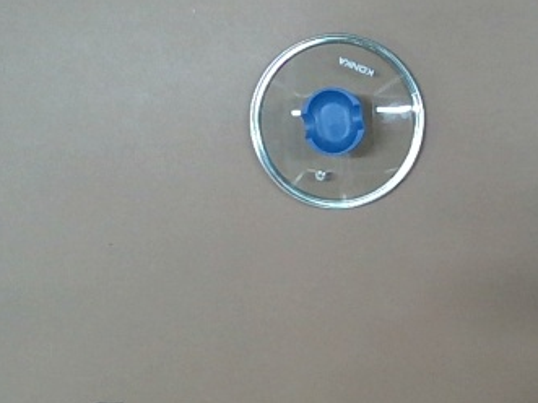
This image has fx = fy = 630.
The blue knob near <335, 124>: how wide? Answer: 5.3 cm
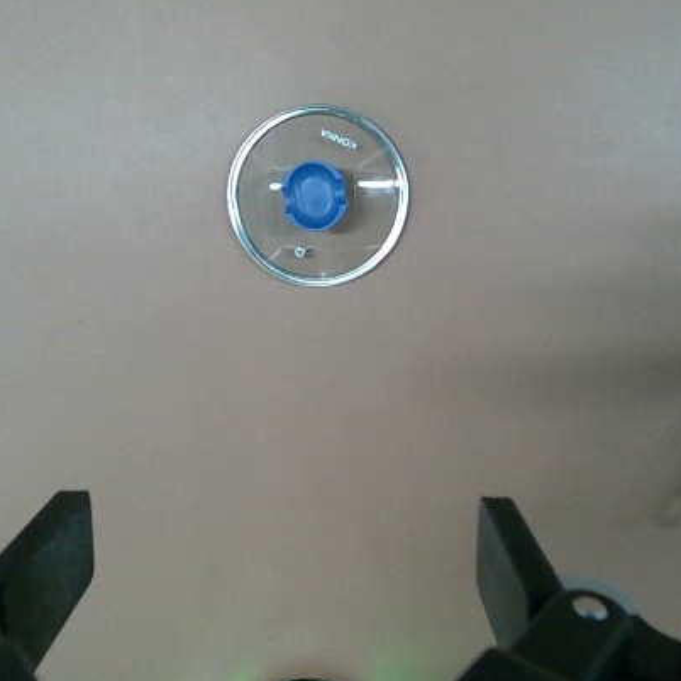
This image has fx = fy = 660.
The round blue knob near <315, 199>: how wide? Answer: 5.6 cm
